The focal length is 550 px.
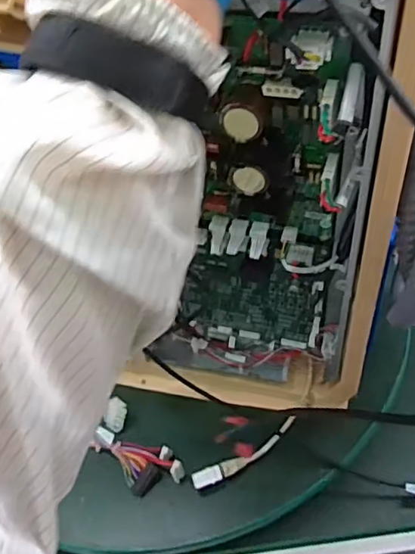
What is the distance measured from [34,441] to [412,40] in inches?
11.74

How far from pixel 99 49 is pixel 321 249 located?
37.1 centimetres

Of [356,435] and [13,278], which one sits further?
[356,435]

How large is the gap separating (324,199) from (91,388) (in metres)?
0.272

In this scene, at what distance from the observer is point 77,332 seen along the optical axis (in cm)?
20.6

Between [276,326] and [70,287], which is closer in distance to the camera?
[70,287]

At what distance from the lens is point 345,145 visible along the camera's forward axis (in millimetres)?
434

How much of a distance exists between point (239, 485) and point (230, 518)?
1.36 inches

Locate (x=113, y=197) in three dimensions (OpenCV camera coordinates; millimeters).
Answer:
(-33, -28, 194)

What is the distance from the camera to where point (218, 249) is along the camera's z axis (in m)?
0.526

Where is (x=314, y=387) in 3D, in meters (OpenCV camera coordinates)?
(0.127, 0.130, 0.659)

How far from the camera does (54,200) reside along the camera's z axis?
18.6cm

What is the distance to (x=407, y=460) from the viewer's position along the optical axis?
0.661m

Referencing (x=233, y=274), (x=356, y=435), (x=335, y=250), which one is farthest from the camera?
(x=356, y=435)

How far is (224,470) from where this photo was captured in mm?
617

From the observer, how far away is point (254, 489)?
648 millimetres

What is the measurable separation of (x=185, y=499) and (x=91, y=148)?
0.556 metres

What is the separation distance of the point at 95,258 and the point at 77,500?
523mm

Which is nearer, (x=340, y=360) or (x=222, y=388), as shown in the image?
(x=340, y=360)

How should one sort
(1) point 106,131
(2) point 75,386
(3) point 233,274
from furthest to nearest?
(3) point 233,274 → (2) point 75,386 → (1) point 106,131

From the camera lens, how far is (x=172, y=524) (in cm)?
64.2

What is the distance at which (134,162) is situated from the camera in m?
0.188

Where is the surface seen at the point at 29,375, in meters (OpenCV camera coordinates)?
(-0.060, 0.033, 0.189)
